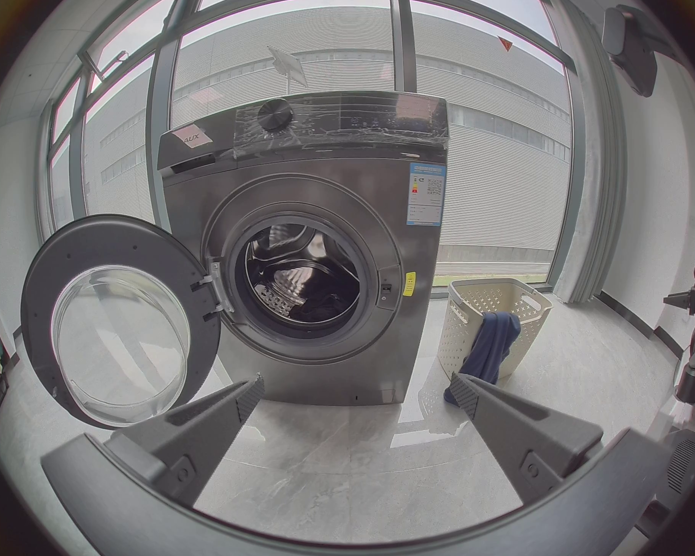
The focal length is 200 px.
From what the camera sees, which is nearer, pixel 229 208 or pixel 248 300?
pixel 229 208

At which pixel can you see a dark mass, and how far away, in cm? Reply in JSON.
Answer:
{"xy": [320, 302], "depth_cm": 53.6}

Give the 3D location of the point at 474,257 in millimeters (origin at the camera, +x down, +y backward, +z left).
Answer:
(-142, -1191, -862)

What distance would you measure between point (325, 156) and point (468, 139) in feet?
3.721

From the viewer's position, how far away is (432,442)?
0.460 meters

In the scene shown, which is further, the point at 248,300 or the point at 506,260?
the point at 506,260

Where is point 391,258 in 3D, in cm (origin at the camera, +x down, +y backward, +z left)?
(-3.8, -37.5, -8.5)

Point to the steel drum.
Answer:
(303,280)

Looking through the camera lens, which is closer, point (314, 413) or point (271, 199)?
point (271, 199)

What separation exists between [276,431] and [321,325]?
396mm

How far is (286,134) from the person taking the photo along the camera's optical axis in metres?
0.273

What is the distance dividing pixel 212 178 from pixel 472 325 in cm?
74.8

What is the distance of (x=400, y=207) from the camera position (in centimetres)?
32.7

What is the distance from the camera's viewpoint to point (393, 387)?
543 mm

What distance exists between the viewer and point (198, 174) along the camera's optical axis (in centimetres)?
30.5

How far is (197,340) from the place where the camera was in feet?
1.203

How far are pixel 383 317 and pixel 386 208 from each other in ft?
0.767

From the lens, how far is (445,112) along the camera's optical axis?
0.251 metres

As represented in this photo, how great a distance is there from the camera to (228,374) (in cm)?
55.3
